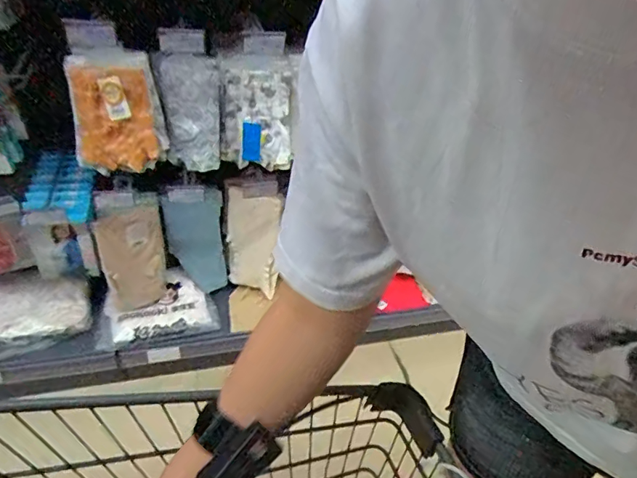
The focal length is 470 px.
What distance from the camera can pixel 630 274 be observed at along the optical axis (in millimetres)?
202

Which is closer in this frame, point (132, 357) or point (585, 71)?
point (585, 71)

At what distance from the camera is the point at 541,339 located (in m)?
0.266

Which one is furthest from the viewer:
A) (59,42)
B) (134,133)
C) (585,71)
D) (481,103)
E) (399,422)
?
(59,42)

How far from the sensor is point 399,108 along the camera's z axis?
0.245 m

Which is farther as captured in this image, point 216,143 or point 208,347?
point 208,347

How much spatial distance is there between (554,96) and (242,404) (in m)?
0.327

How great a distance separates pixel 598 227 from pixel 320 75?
0.164m

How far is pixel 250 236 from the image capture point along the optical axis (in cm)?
128.1

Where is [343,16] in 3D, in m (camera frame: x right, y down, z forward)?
(0.013, -0.114, 0.242)

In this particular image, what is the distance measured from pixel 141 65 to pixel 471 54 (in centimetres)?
91.3

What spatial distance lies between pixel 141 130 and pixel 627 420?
3.182ft

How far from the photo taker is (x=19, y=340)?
3.884 ft

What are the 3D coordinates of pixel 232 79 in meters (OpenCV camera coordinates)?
(-0.183, -0.338, 1.002)

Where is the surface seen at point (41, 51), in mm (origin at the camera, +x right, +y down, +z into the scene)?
(-656, -445, 1119)

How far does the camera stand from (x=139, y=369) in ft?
4.237

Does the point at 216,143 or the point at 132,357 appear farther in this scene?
the point at 132,357

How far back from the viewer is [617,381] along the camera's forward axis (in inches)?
9.99

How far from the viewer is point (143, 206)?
110.2 centimetres

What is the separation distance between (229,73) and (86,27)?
0.277 metres

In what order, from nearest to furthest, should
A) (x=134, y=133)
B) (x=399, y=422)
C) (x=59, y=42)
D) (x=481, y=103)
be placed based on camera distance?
(x=481, y=103) → (x=399, y=422) → (x=134, y=133) → (x=59, y=42)

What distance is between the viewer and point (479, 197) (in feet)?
0.794

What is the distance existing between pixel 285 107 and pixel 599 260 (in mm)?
901
